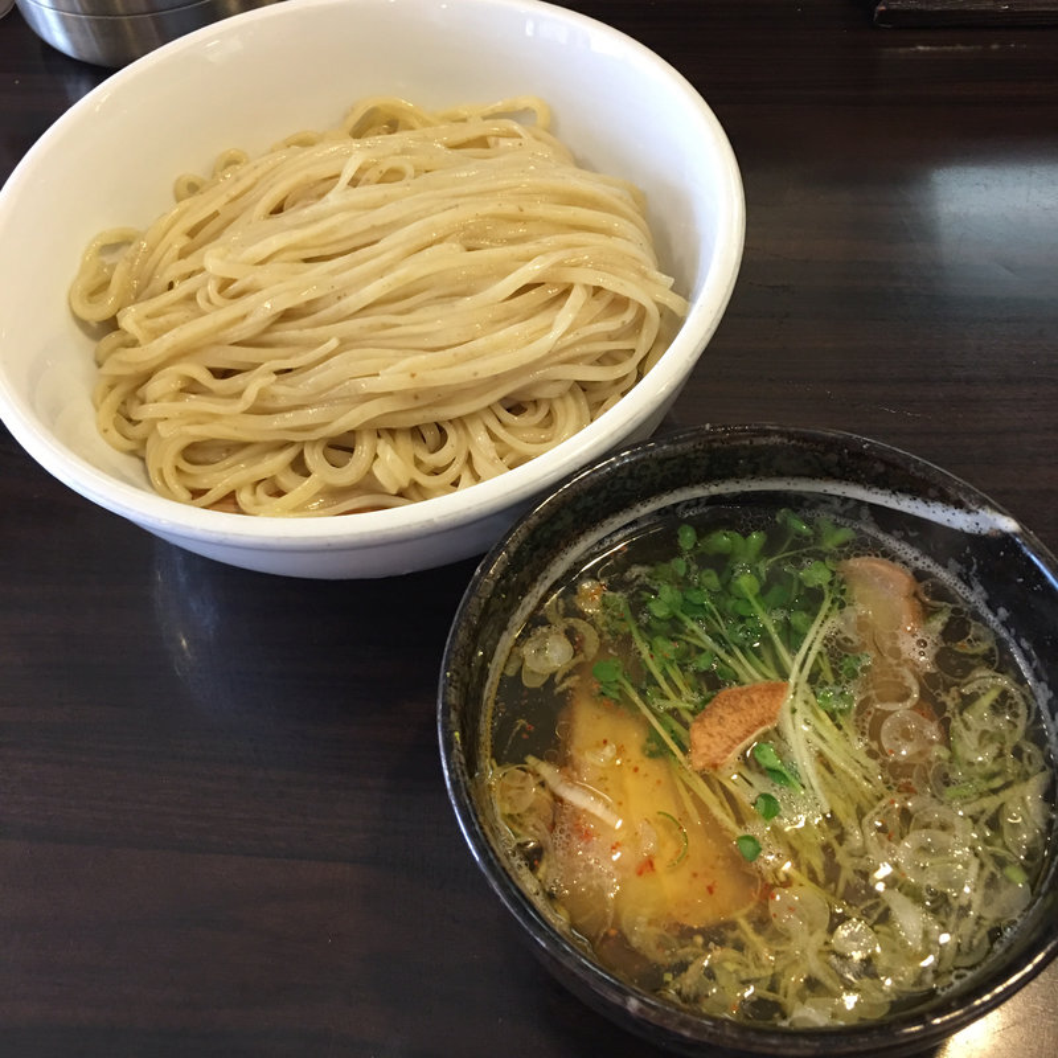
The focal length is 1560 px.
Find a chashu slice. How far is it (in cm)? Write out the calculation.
Location: (636, 832)
Endpoints: (568, 705), (692, 927)
Span in pixels = √((692 - 568)² + (927 - 705)²) = 254 px
Physical span ≈ 6.1 cm
Depth = focal length × physical span / span in pixels = 1560 × 6.1 / 254 = 37.5 cm
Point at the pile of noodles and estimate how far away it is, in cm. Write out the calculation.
Location: (372, 310)
Endpoints: (102, 373), (652, 251)
Span in pixels = √((652 - 102)² + (373 - 251)²) = 563 px
Physical span ≈ 16.6 cm
Depth = focal length × physical span / span in pixels = 1560 × 16.6 / 563 = 46.0 cm
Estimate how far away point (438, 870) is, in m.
0.405
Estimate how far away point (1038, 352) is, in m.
0.503
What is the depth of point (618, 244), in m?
0.463
